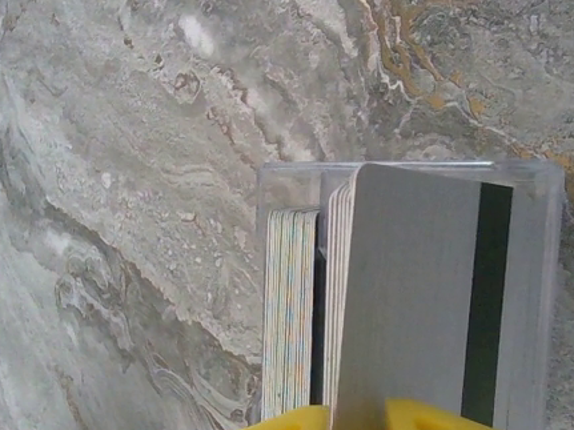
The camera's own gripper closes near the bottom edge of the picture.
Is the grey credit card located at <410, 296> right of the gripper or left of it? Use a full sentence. Relative to the end effector, the grey credit card located at <410, 296> falls on the right.
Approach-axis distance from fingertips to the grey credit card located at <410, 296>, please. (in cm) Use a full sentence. The fingertips would draw even with the grey credit card located at <410, 296> after a forward move of 1.4 cm.
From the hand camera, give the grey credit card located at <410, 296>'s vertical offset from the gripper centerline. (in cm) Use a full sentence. Seen from the wrist camera, the grey credit card located at <410, 296> sits off the gripper axis vertically, at 1.9 cm up.
